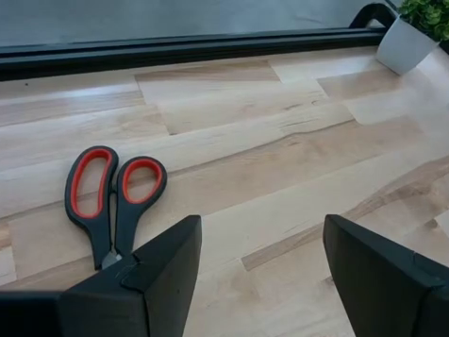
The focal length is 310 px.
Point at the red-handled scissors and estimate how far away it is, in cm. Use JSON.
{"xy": [93, 222], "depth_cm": 22.2}
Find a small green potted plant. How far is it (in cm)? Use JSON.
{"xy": [433, 19], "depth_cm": 39.8}
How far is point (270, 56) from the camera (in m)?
0.410
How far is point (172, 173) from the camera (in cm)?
27.3
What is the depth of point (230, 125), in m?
0.323
